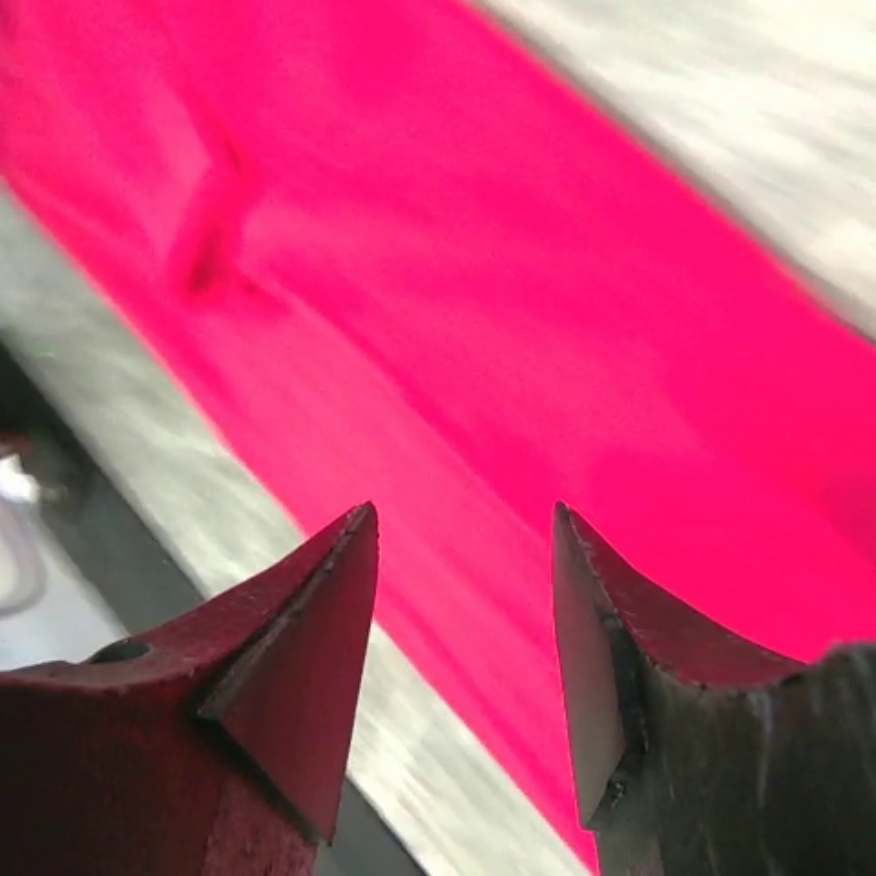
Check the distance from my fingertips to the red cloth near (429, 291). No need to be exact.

10 centimetres

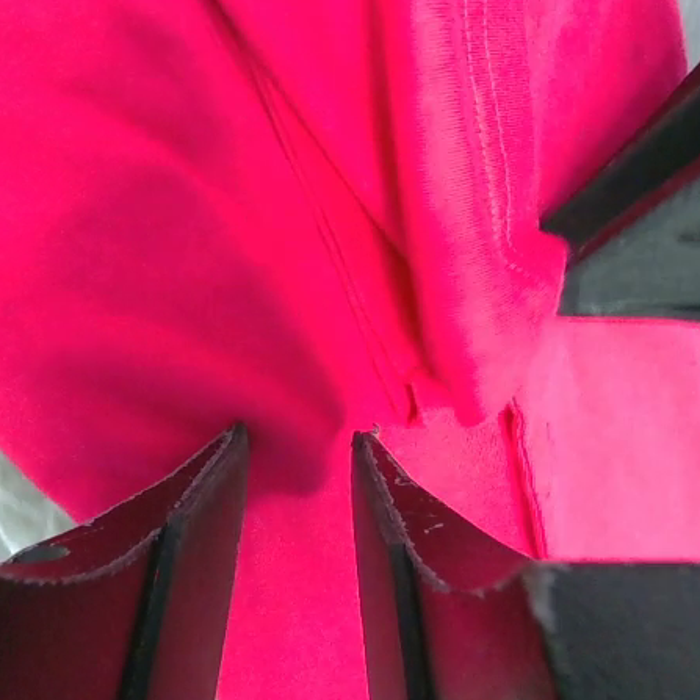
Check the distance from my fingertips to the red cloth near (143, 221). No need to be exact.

6 centimetres

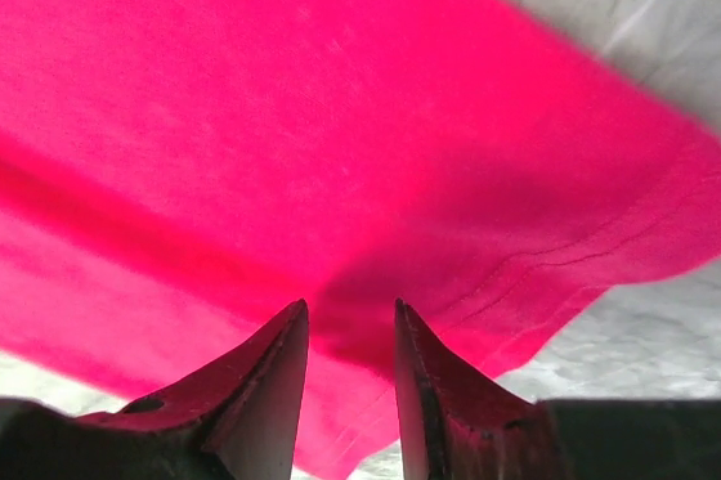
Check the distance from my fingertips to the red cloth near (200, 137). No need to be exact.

6 centimetres

